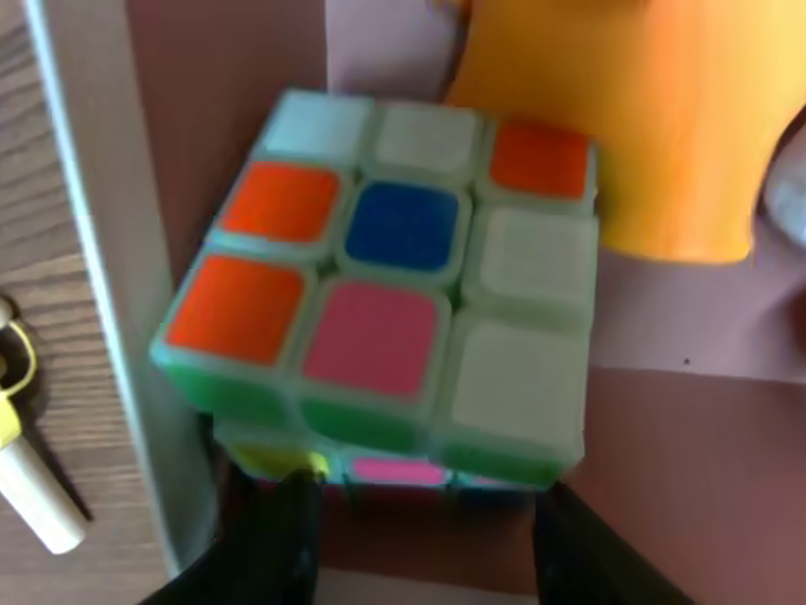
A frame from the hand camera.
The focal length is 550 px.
Query: Which direction, right or left as seen in the image, should the cream stick at <29, 498> be nudged to get it farther from the colour-sticker puzzle cube at <392, 286>?
(1) left
(2) right
Result: (1) left
Query: A horizontal scan of the image sees the colour-sticker puzzle cube at <392, 286> before the cream stick at <29, 498>. At which edge, right or left, does the scan finish?
(1) right
(2) left
Result: (2) left
Query: If the robot collected items in top-down order as shown in the photo, which of the orange toy at <647, 118> or the colour-sticker puzzle cube at <392, 286> would be collected later?
(1) the orange toy
(2) the colour-sticker puzzle cube
Result: (2) the colour-sticker puzzle cube
Query: If the two objects were slid sideways until they lined up along the camera's line of sight, which would be blocked from view, the colour-sticker puzzle cube at <392, 286> or the cream stick at <29, 498>?
(1) the cream stick
(2) the colour-sticker puzzle cube
Result: (1) the cream stick
